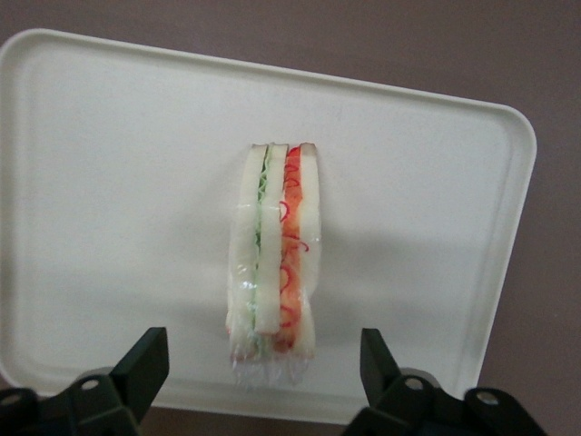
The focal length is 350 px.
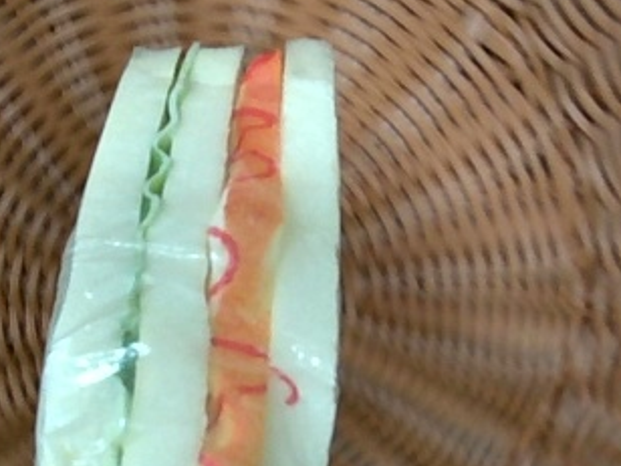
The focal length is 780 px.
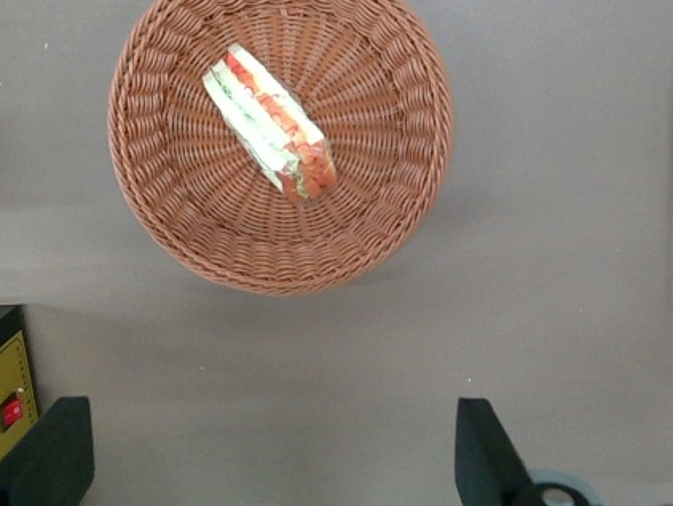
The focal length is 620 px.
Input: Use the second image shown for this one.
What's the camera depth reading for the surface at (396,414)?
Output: Around 0.239 m
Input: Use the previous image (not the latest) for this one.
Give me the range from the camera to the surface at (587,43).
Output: Around 0.206 m
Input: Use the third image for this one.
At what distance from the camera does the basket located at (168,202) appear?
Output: Around 0.556 m
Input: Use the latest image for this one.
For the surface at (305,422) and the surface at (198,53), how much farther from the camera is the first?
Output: Around 0.120 m
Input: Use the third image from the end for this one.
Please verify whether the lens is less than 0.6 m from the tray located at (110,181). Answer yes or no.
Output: Yes
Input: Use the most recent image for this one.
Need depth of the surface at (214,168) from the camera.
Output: Around 0.568 m
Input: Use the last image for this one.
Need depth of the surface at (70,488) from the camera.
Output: Around 0.139 m
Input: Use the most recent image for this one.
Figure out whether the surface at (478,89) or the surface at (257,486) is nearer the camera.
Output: The surface at (478,89)
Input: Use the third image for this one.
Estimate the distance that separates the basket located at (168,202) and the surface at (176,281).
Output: Around 0.094 m
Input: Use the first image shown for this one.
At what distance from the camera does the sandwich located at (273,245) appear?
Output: Around 0.185 m
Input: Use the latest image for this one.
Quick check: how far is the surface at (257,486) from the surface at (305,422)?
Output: Around 0.092 m
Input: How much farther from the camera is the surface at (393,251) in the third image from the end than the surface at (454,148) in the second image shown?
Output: 0.047 m
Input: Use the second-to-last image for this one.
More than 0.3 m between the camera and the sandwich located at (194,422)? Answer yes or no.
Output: No
